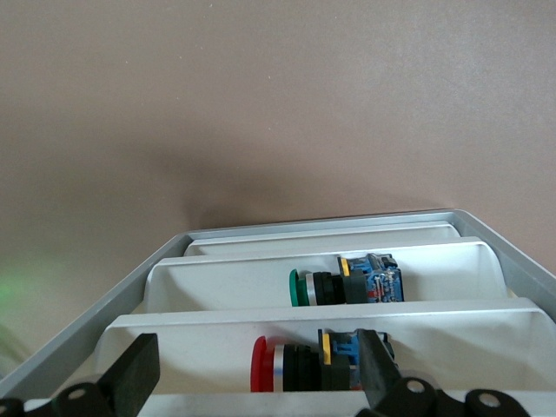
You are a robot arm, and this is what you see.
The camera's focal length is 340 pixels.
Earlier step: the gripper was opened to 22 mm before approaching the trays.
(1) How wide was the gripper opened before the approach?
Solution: 22 mm
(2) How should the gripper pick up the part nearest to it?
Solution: Grip its body gently, avoiding the wiring end.
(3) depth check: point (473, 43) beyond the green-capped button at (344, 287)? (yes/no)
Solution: Yes.
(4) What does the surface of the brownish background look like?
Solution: It is mostly plain and smooth, with a soft dark shadow across it.
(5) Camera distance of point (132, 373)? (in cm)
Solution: 12.4
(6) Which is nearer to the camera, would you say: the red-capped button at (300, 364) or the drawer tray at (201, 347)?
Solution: red-capped button
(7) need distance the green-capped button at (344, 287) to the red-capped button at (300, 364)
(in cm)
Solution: 6.6
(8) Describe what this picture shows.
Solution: A gripper's dark fingers reach toward a grey-framed rack of white trays holding two push-button-like parts, one with a red cap and one with a green cap.
